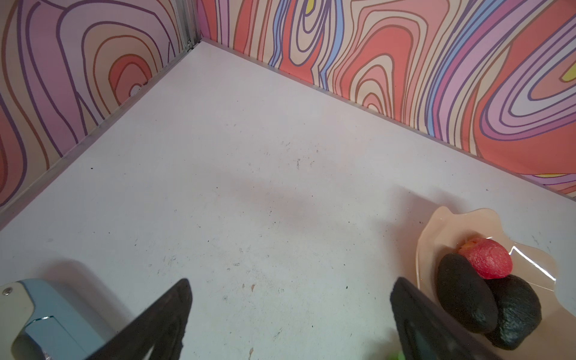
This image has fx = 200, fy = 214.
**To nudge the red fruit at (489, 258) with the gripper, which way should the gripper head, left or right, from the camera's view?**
Right.

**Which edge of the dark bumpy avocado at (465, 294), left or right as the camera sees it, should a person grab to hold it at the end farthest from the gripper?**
Right.

